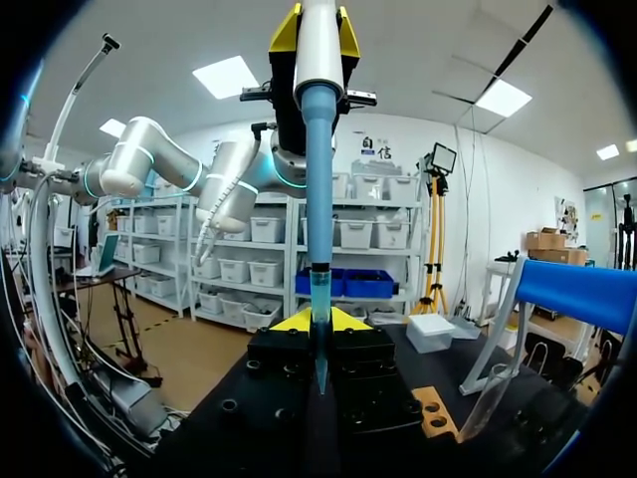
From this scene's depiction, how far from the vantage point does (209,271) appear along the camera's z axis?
190.5cm

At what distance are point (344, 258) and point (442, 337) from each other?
1880 millimetres

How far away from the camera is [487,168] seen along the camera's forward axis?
2160mm

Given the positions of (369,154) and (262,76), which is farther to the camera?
(369,154)

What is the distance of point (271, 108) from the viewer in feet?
7.499

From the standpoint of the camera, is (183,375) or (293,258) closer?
(183,375)

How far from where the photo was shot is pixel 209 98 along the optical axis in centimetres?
190.3

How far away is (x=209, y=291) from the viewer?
7.394 feet

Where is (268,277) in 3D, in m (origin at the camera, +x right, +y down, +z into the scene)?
(-0.507, 0.416, 1.883)

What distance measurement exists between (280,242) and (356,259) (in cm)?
86.9

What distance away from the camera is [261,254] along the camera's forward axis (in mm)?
2336

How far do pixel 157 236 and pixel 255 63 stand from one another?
223.4 cm

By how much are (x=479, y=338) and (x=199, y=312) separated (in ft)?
8.141

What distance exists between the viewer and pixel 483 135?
7.105 feet

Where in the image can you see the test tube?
(318,300)

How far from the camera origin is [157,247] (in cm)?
238.6

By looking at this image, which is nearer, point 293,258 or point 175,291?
point 293,258

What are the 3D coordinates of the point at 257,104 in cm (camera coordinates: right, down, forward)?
(-81.3, -159.7, 217.3)
